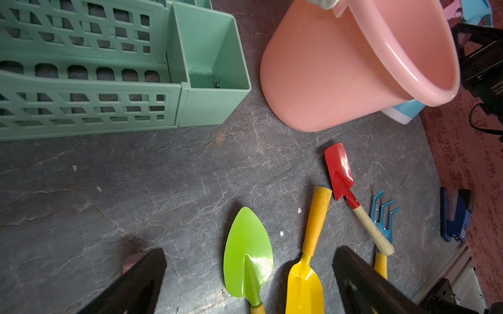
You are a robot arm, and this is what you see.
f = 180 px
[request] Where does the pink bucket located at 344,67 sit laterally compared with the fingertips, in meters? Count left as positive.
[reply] -0.094
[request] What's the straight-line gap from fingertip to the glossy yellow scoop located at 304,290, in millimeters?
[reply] 227
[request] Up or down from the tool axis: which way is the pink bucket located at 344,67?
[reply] up
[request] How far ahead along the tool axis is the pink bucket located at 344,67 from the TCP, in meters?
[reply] 0.129
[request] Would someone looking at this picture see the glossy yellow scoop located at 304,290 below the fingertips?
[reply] yes
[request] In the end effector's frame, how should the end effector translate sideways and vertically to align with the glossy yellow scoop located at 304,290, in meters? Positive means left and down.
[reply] -0.081, 0.194
